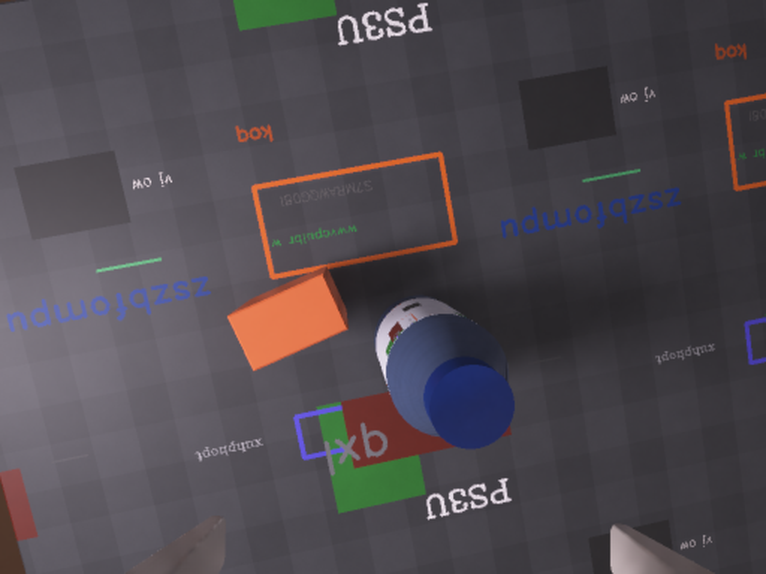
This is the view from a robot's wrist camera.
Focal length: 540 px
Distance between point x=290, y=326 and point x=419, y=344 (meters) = 0.060
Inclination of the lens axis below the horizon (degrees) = 83
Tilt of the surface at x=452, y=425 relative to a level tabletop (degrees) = 0
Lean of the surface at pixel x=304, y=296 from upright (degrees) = 90
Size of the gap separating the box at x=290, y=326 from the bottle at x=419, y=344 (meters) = 0.020
